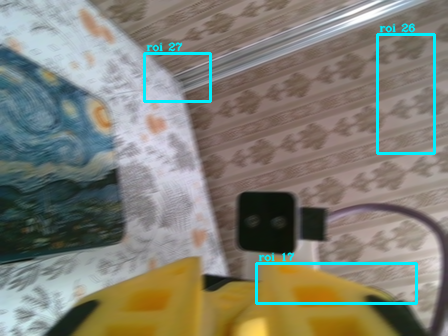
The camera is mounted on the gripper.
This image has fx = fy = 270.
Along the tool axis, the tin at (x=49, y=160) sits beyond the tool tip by 90 mm.
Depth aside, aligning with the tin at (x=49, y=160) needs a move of 117 mm left and 0 mm up.
